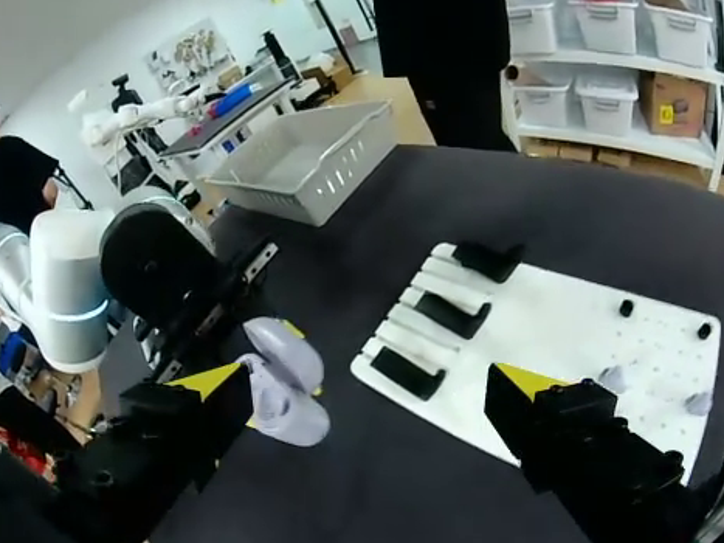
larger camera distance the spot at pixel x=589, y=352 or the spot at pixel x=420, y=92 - The spot at pixel x=420, y=92
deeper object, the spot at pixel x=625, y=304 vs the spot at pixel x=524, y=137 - The spot at pixel x=524, y=137
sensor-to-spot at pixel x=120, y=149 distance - 149.2 centimeters
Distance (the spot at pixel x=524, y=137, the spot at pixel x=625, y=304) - 168.7 centimeters
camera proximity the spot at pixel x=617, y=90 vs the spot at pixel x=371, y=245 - The spot at pixel x=371, y=245
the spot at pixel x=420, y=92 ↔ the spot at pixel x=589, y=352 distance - 76.1 centimeters
